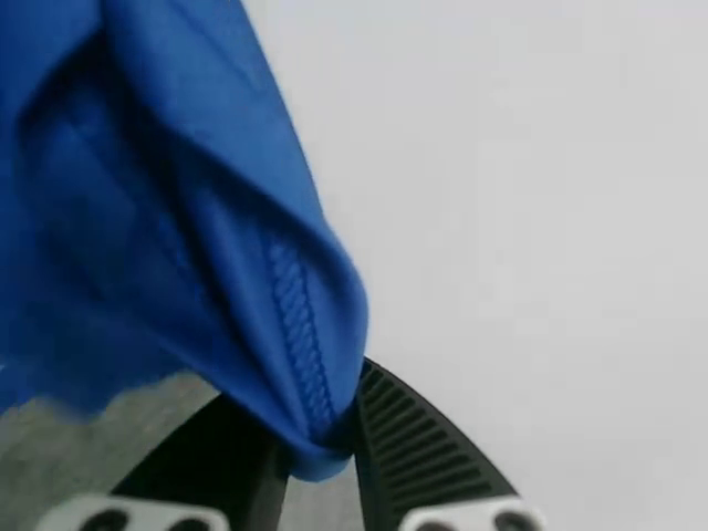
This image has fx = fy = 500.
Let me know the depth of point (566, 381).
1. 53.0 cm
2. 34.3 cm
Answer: 2
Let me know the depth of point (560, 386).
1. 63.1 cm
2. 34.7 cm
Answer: 2
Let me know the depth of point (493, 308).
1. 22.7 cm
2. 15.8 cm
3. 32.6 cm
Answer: 3
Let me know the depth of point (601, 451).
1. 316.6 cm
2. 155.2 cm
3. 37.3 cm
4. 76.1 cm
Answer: 3
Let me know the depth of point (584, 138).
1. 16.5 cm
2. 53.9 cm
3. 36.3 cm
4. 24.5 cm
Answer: 4
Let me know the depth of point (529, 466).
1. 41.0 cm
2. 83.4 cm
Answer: 1
